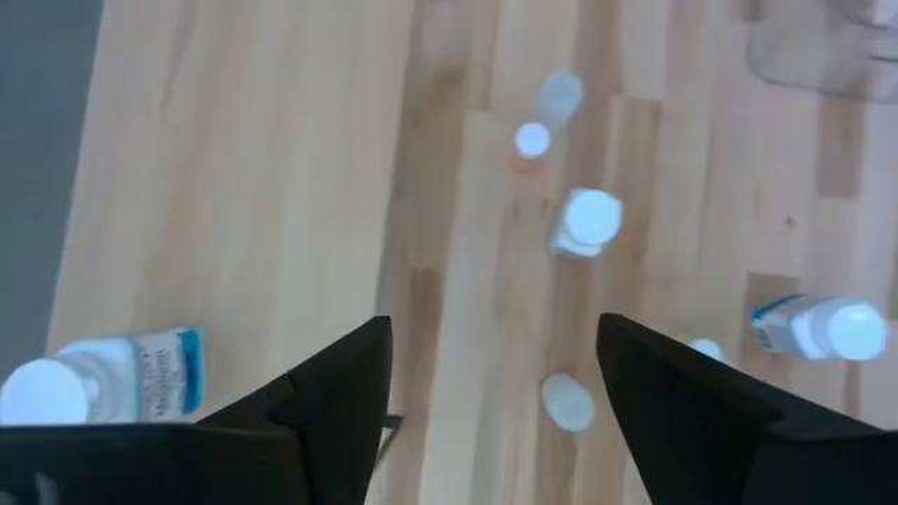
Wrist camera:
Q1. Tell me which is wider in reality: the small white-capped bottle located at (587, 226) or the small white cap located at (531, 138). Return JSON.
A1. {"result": "small white-capped bottle"}

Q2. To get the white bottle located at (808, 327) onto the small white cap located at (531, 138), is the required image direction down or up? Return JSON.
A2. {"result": "up"}

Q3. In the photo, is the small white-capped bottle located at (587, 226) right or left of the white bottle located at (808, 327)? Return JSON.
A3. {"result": "left"}

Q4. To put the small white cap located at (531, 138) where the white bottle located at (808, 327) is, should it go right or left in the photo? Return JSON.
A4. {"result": "right"}

